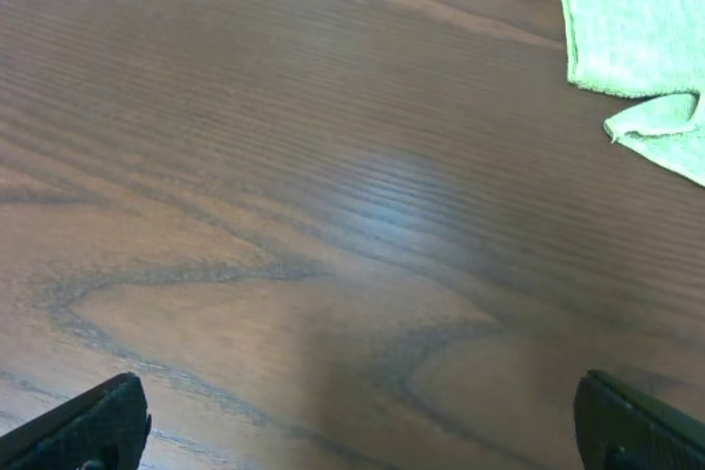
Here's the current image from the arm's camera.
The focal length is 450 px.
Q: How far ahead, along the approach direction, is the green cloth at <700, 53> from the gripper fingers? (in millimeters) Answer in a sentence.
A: The approach-axis offset between the TCP and the green cloth at <700, 53> is 208 millimeters.
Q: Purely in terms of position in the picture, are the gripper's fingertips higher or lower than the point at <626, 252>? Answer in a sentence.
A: In the picture, the gripper's fingertips appear lower than the point at <626, 252>.
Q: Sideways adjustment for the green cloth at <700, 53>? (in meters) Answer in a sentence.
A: The lateral move that lines the hand up with the green cloth at <700, 53> is 0.200 meters to the right.
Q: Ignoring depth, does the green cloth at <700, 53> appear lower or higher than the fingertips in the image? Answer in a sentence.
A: The green cloth at <700, 53> is higher in the image.
